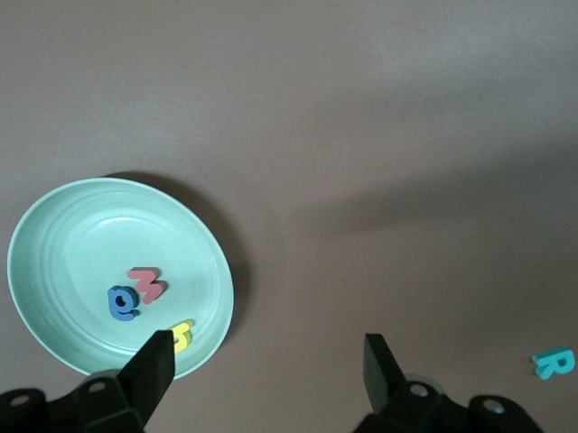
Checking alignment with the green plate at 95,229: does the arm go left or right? left
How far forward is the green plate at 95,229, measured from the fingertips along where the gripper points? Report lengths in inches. 6.0
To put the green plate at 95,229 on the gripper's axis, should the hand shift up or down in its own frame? up
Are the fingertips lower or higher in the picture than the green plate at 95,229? lower
